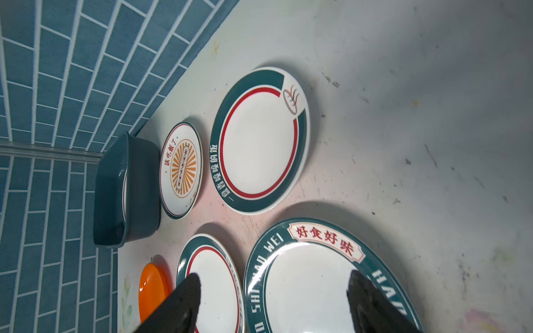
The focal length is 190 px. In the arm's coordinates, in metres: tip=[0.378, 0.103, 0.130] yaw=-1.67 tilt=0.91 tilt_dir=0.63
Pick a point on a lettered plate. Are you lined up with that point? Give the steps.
Lettered plate: at (261, 126)
Where the gripper would land if it went straight down: (342, 247)
Gap right in the picture: about -0.106 m
Gap up in the picture: about 0.140 m
Picture right, in the arm's axes = (cos(yaw), sin(yaw)) = (cos(-1.67), sin(-1.67)) = (-0.099, -0.995)
Picture up, in the arm's axes = (-sin(yaw), cos(yaw)) = (0.995, -0.099)
Move = gap right * picture right + gap up * picture up = -0.106 * (-0.099, -0.995) + 0.140 * (0.995, -0.099) = (0.150, 0.092) m
New position = tip + move = (0.378, 0.103) + (0.150, 0.092) = (0.528, 0.195) m
Distance to move = sqrt(0.150^2 + 0.092^2) = 0.176 m
Lined up (within 0.02 m)? 0.176 >= 0.02, so no
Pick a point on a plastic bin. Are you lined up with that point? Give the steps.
Plastic bin: at (130, 161)
Where the gripper would land if it went straight down: (342, 247)
Gap right in the picture: about -0.422 m
Gap up in the picture: about 0.126 m
Picture right, in the arm's axes = (cos(yaw), sin(yaw)) = (cos(-1.67), sin(-1.67)) = (-0.099, -0.995)
Picture up, in the arm's axes = (-sin(yaw), cos(yaw)) = (0.995, -0.099)
Move = gap right * picture right + gap up * picture up = -0.422 * (-0.099, -0.995) + 0.126 * (0.995, -0.099) = (0.167, 0.407) m
New position = tip + move = (0.378, 0.103) + (0.167, 0.407) = (0.545, 0.510) m
Distance to move = sqrt(0.167^2 + 0.407^2) = 0.440 m
Lined up (within 0.02 m)? 0.440 >= 0.02, so no
